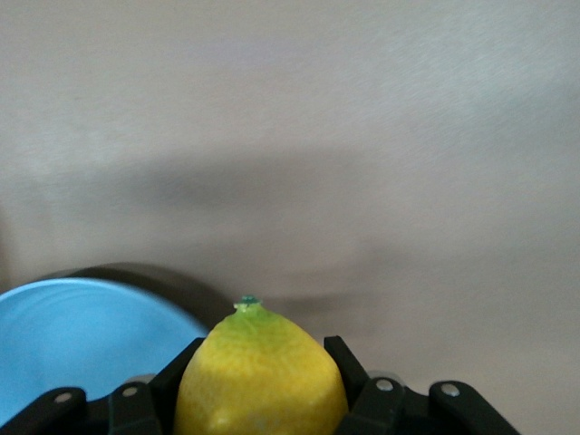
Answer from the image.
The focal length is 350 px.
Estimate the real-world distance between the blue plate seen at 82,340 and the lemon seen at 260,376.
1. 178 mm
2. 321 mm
1

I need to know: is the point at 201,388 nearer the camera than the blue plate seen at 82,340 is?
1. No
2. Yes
2

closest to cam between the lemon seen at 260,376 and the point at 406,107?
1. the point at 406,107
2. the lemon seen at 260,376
2

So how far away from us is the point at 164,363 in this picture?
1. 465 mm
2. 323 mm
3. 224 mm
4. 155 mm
3

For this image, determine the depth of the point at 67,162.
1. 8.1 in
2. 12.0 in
1

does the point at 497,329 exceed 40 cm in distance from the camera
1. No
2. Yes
1

